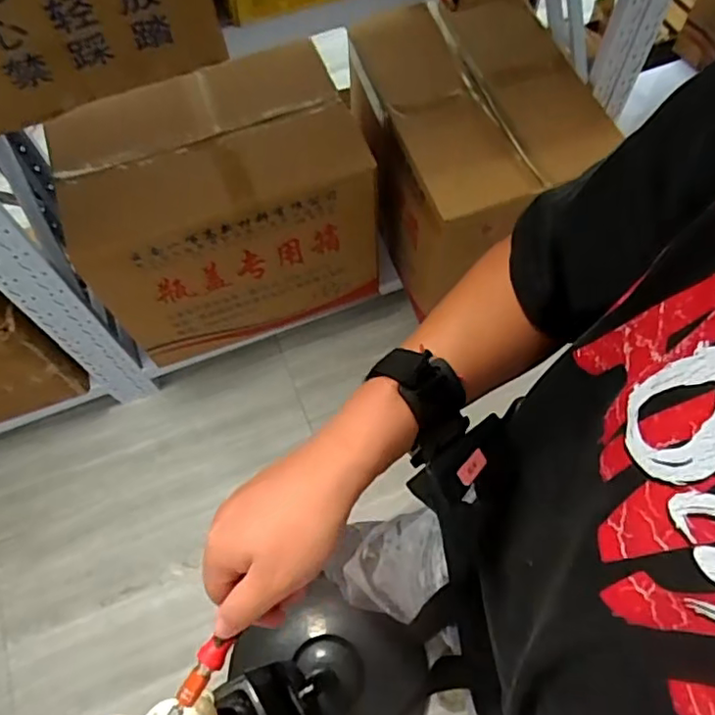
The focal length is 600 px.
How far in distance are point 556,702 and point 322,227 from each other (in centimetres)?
99.5

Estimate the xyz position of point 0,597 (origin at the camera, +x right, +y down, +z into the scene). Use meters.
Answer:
(-0.814, 0.548, 1.360)

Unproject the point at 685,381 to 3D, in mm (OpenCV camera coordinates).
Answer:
(136, 10, 248)

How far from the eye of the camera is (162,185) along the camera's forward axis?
1.057 meters

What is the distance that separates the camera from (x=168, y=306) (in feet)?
4.056

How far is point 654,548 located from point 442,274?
99.0cm

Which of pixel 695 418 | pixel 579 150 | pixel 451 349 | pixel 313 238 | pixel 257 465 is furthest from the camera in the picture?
pixel 257 465

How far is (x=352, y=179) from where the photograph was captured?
3.677 ft

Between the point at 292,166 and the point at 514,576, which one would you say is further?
the point at 292,166

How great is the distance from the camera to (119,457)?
1509mm

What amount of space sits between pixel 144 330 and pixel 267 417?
410 mm

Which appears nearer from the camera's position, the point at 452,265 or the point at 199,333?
the point at 452,265

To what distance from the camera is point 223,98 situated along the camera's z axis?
117.3 cm

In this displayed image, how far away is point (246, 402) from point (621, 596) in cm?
135.0

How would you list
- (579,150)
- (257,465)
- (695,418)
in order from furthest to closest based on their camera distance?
(257,465) → (579,150) → (695,418)

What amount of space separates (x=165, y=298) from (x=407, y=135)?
57.9 cm

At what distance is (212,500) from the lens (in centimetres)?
145.0

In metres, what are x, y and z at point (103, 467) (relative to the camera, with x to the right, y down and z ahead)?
(-0.638, 0.276, 1.497)

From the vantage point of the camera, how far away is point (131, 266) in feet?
3.604

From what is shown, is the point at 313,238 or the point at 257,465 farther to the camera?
the point at 257,465

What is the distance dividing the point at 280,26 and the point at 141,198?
0.395m

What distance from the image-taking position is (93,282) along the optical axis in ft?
3.629

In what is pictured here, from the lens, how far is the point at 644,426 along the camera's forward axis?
0.265 meters
